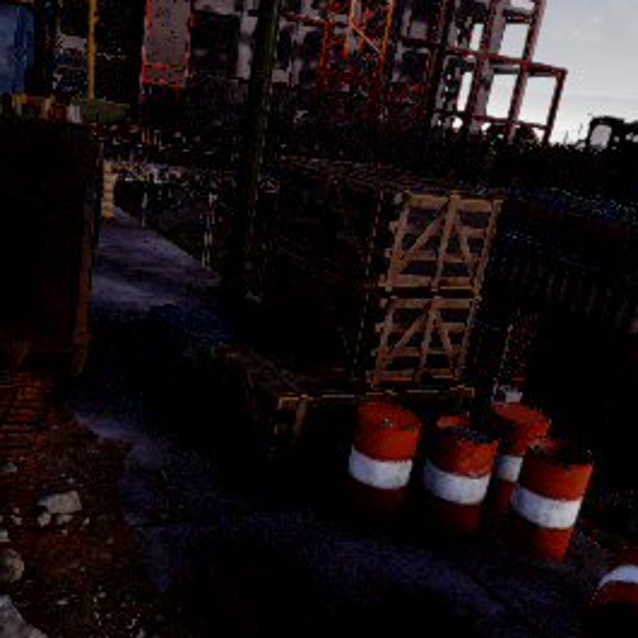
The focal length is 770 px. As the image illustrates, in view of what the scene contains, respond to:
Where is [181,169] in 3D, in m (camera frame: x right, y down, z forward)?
(-5.61, -5.84, 30.85)

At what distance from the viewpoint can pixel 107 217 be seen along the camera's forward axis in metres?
17.6

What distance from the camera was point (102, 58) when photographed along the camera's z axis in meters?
46.0

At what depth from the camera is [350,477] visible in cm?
673

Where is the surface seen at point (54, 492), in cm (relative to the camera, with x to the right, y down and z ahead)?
(-213, 140, 591)

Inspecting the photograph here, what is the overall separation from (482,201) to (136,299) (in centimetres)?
643

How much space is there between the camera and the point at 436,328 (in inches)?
300

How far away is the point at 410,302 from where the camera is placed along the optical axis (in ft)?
24.1

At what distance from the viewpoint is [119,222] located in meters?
17.9

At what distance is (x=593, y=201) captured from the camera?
23.2m

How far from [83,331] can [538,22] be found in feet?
201

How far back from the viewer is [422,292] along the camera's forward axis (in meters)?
7.54

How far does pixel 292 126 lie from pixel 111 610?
35602mm

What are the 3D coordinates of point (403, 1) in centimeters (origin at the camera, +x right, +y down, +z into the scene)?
(545, -2157, 5532)

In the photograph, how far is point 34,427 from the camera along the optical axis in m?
6.91
